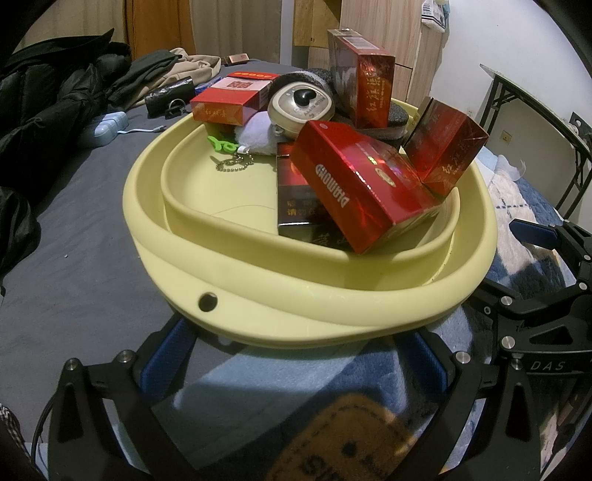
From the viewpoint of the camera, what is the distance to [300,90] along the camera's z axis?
0.434ft

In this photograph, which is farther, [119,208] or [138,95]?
[138,95]

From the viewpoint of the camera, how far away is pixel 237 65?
0.431 meters

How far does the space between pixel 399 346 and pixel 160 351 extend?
10.1cm

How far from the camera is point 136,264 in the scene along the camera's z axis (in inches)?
4.78

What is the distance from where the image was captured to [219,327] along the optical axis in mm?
68

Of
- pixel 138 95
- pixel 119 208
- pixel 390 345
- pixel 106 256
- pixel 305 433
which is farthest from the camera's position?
pixel 138 95

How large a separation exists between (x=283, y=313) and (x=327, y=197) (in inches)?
1.88

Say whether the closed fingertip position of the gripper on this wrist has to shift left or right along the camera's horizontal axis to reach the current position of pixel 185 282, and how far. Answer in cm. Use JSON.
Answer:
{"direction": "left", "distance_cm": 3.9}

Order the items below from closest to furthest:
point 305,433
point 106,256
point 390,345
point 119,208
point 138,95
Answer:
point 305,433 < point 390,345 < point 106,256 < point 119,208 < point 138,95

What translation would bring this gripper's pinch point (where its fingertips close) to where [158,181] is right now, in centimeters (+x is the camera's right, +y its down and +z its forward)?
(-9.2, -7.6, 0.3)

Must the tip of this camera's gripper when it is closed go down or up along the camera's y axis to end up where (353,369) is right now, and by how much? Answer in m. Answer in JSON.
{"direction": "down", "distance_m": 0.023}

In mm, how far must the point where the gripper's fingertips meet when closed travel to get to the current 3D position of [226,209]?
72

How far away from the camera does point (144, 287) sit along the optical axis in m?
0.113

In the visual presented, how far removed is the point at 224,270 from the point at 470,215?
15.2 cm

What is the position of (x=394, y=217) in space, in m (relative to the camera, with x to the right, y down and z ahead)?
(0.035, -0.008, 0.073)

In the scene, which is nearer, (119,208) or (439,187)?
(439,187)

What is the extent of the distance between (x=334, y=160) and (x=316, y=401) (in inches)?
3.92

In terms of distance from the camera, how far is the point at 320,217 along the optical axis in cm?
11.2

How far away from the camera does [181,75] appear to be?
0.965ft

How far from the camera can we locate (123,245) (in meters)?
0.130

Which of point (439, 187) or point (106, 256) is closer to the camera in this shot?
point (439, 187)

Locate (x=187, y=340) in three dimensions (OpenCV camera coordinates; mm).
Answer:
(-46, 43, 85)

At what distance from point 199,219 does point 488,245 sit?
0.500 feet

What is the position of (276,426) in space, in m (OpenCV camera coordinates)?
(-0.007, 0.078, 0.072)

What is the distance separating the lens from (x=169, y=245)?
82 millimetres
